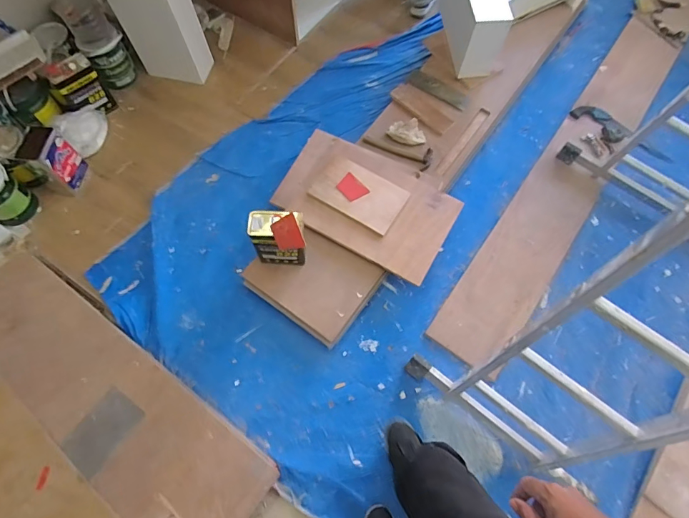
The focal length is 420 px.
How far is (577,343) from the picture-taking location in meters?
1.513

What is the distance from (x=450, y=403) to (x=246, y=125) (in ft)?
4.545

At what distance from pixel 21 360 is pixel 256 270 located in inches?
31.32

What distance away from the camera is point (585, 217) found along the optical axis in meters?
1.685

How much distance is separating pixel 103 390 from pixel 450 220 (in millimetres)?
1317

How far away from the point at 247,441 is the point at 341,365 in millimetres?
381

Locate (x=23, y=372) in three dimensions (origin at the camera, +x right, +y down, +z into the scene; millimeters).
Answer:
(-1026, 363, 1345)

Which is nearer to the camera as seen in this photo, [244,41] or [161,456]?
[161,456]

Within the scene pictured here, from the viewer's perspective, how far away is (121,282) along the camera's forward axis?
1.554 m

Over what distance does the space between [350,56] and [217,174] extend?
2.858ft

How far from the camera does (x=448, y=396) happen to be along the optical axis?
56.01 inches

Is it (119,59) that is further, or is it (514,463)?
(119,59)

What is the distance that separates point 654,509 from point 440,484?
40.41 inches

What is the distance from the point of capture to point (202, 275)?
62.05 inches

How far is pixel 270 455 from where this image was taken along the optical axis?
52.96 inches

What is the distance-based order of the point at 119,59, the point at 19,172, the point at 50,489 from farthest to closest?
1. the point at 119,59
2. the point at 19,172
3. the point at 50,489

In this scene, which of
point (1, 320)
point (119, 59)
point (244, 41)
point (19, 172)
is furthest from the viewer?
point (244, 41)

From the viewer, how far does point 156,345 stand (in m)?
1.462

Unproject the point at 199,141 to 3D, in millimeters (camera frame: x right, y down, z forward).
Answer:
(-624, -504, 1802)

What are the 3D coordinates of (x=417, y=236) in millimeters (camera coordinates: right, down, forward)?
(268, -83, 1551)

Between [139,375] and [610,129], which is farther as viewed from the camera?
[610,129]

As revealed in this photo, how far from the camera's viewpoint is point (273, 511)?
4.235 ft

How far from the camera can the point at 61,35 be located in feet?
5.768
